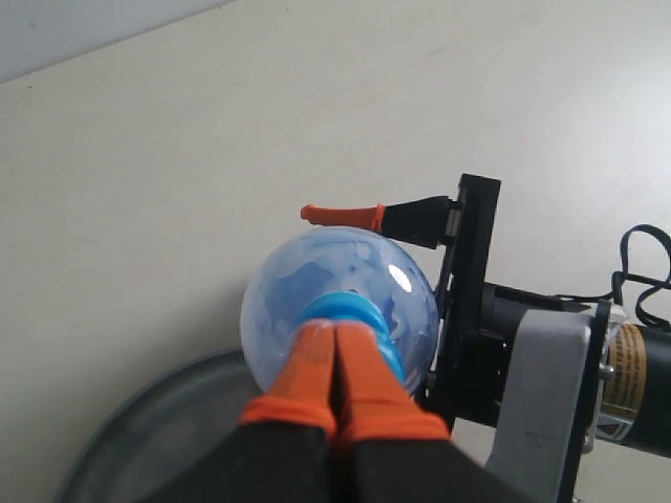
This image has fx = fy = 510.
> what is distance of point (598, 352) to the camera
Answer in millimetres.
The camera is 188 mm from point (598, 352).
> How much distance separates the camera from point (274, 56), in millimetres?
About 477 mm from the camera.
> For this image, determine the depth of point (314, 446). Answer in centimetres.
Around 7 cm.
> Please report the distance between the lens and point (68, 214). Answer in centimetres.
It's about 39 cm away.
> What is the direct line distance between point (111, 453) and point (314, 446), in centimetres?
Looks like 31 cm.
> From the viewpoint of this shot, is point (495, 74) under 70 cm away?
Yes.
